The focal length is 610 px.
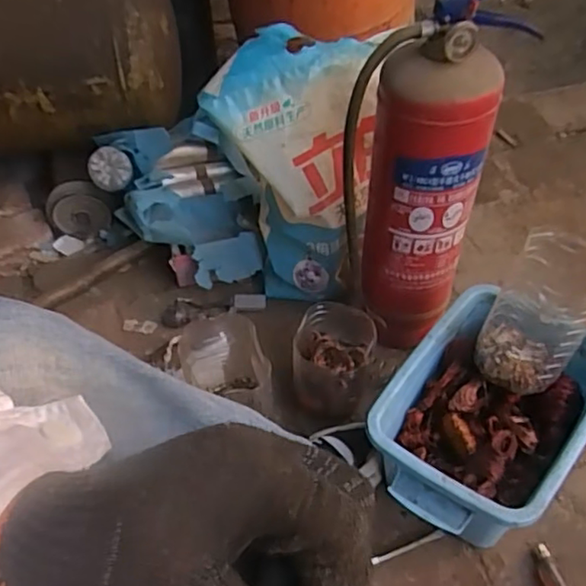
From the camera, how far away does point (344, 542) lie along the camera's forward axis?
18.7 centimetres

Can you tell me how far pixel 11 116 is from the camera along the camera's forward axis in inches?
36.44

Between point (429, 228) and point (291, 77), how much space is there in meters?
0.246

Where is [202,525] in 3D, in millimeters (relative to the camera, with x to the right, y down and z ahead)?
(-28, 73, 185)

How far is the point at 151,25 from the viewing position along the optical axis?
35.13 inches

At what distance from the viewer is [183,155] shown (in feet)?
3.415

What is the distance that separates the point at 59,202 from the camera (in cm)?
103.2

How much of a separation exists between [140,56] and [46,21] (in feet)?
0.432

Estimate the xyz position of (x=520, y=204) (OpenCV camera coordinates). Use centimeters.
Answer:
(38.9, -14.9, 105.2)

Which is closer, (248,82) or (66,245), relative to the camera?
(248,82)

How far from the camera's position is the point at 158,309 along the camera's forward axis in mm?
935

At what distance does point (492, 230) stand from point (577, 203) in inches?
6.44

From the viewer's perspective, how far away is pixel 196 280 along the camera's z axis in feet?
2.994

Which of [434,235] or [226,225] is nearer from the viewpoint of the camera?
[434,235]

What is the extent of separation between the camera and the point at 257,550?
199 mm

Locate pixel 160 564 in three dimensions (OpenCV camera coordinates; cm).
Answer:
(-4.1, 8.3, 18.0)

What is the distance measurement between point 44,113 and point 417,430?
27.89 inches

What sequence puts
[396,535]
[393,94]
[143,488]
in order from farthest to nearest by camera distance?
[396,535]
[393,94]
[143,488]

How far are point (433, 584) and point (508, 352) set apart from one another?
0.273 metres

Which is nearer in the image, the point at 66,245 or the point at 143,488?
the point at 143,488

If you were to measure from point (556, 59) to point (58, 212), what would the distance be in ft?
3.408

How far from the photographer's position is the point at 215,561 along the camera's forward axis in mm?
182

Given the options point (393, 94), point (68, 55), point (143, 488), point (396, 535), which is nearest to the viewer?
point (143, 488)
